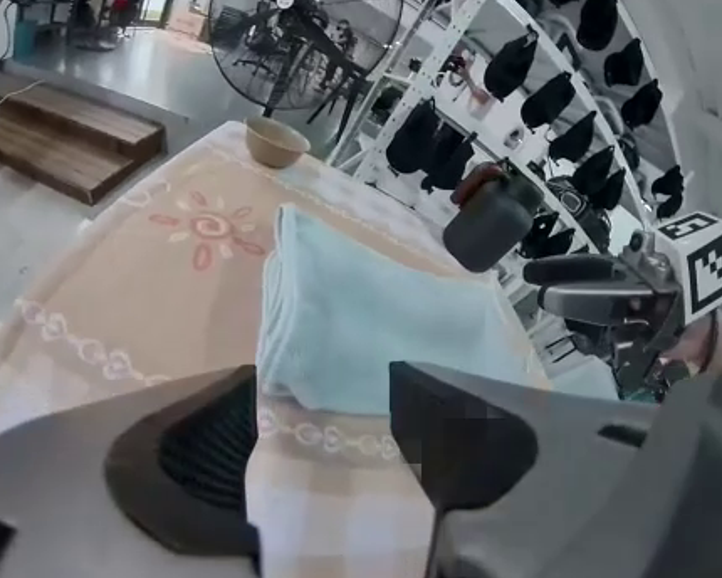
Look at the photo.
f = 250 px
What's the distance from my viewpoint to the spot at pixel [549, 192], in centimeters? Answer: Estimated at 101.8 centimeters.
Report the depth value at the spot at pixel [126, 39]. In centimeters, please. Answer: Roughly 134.4 centimeters from the viewpoint.
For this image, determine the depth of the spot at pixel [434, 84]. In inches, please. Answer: The camera is 27.0 inches from the spot at pixel [434, 84].
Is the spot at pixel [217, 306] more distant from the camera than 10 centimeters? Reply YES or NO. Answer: YES
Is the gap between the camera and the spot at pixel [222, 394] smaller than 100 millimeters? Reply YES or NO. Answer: YES
